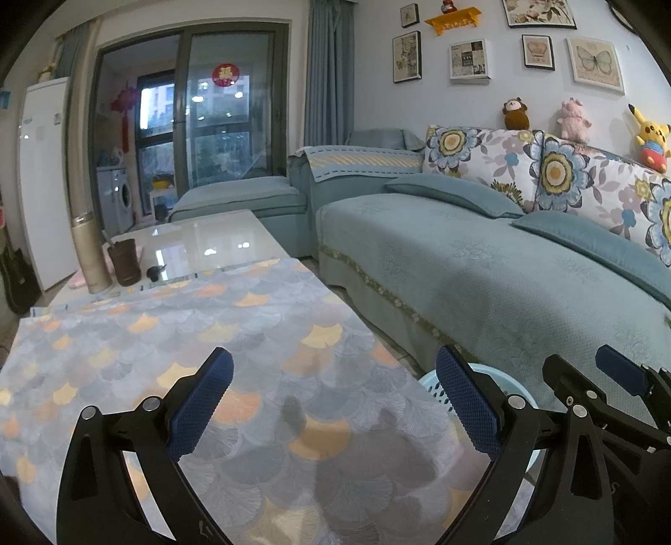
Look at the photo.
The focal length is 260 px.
the brown cup @ (125,262) ↔ the fan-patterned tablecloth @ (168,336) distance:
28.2 cm
the brown cup @ (125,262) camera depth:
43.1 cm
real distance pixel (431,101) to pixel (355,409):
189.5 cm
est. distance pixel (367,71) to pixel (457,385):
265.8 cm
Euclidean pixel (525,378)–pixel (428,454):
39.1 cm
nearer to lens (the fan-patterned tablecloth @ (168,336) / pixel (428,454)):
pixel (428,454)
